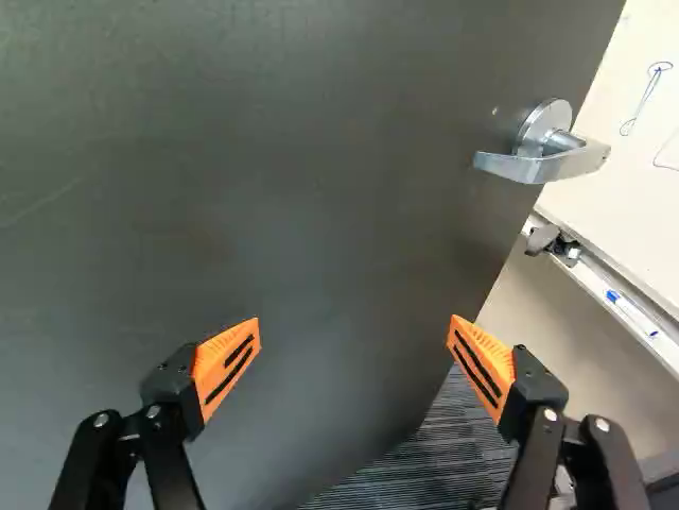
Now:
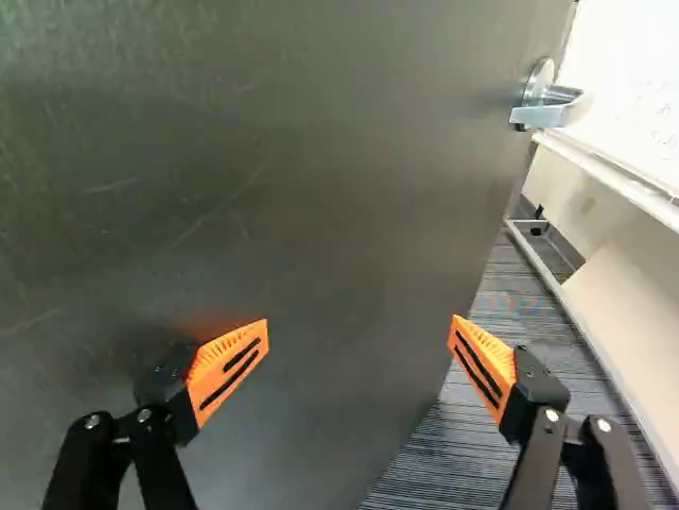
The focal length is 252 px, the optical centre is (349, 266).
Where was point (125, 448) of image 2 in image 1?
on the gripper
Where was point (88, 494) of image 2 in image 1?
on the gripper
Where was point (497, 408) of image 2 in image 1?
on the gripper
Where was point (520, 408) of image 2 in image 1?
on the gripper
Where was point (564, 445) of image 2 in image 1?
on the gripper
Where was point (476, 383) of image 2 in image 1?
on the gripper
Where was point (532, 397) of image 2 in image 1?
on the gripper
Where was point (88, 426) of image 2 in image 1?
on the gripper
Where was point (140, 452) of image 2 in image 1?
on the gripper
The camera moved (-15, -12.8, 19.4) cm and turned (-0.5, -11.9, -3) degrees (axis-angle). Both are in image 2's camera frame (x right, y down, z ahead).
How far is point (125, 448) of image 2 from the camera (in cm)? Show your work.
In image 1: it moves with the camera, so can't triangulate
Depth ~ 10.0 cm
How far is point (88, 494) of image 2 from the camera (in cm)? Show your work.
In image 1: it moves with the camera, so can't triangulate
Depth ~ 7.5 cm
